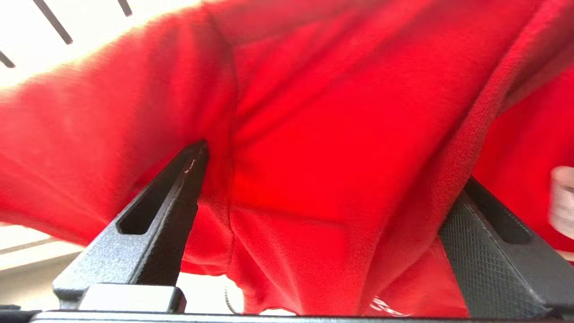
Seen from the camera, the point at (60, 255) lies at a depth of 120.3cm.
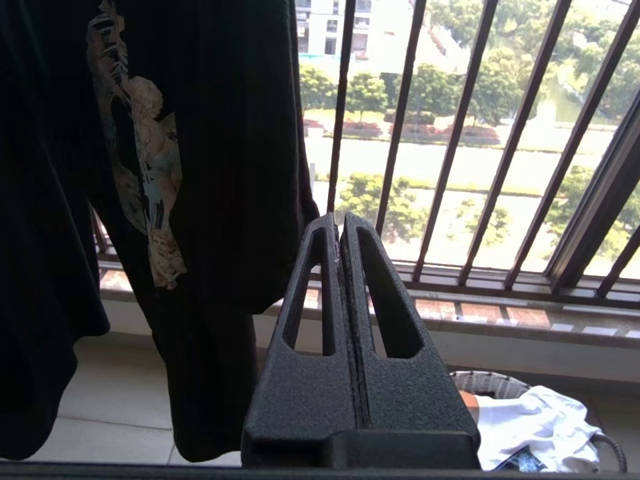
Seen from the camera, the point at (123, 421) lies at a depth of 126.0cm.
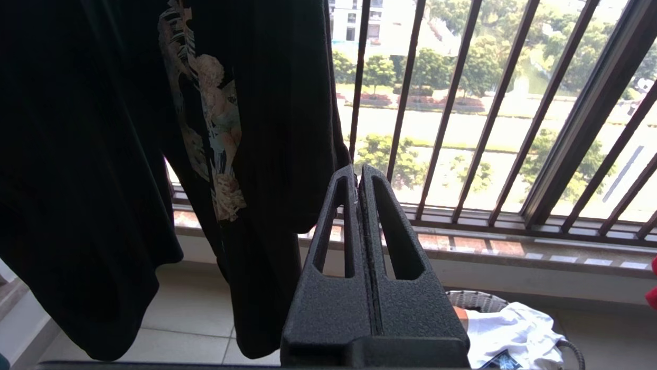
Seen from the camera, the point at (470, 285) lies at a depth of 135.9cm.
